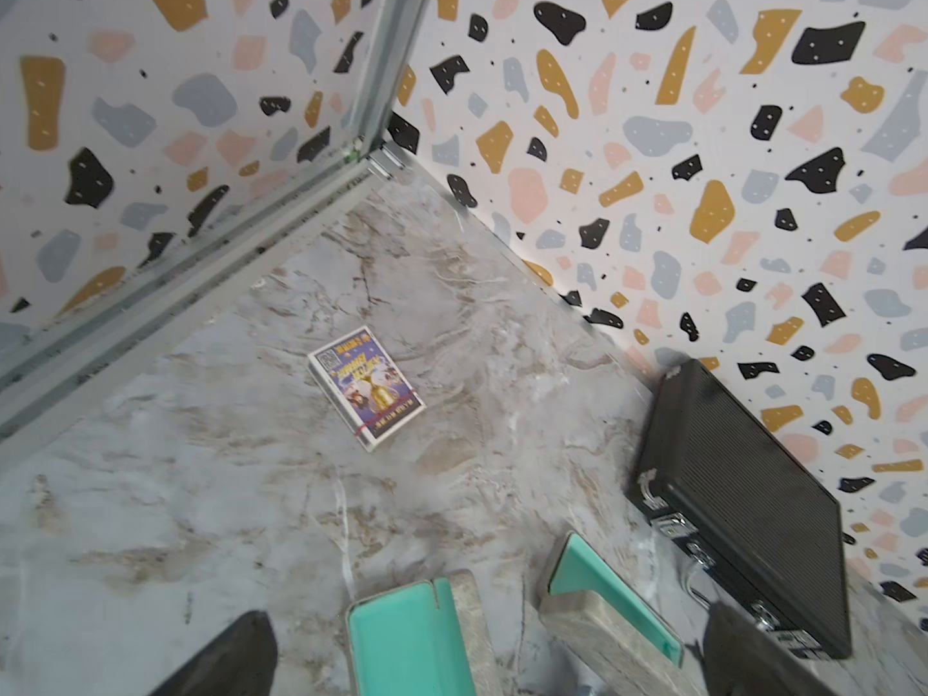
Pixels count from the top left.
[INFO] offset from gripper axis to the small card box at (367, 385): 10.0 centimeters to the left, 7.8 centimeters down
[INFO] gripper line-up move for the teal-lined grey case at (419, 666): 4.9 centimeters to the left, 22.2 centimeters down
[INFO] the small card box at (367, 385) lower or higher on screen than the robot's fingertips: higher
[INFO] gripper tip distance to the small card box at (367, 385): 29.0 centimeters
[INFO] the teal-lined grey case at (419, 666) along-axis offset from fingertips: 13.0 centimeters
